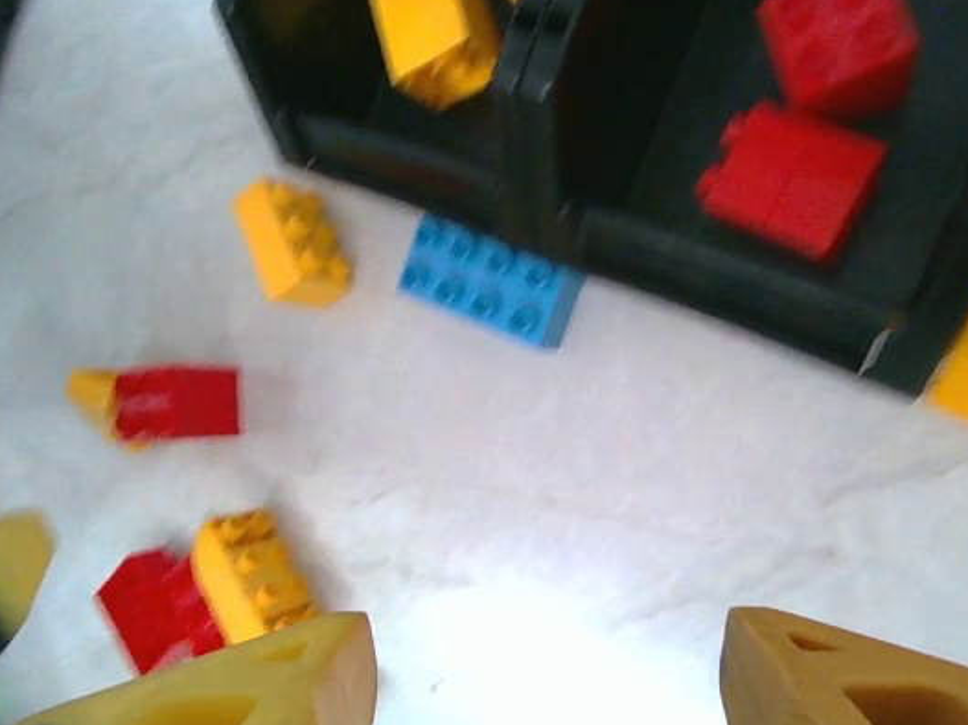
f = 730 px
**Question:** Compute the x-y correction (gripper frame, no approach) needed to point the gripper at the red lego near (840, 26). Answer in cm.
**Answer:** 8.1 centimetres to the right; 7.2 centimetres up.

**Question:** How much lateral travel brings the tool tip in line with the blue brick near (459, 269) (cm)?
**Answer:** 3.0 centimetres to the left.

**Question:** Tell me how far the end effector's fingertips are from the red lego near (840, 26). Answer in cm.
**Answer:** 18.5 centimetres.

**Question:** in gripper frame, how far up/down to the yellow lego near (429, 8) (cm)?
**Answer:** 7.7 centimetres up.

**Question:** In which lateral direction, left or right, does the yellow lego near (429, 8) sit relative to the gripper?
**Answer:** Left.

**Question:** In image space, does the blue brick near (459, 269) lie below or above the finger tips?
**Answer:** Above.

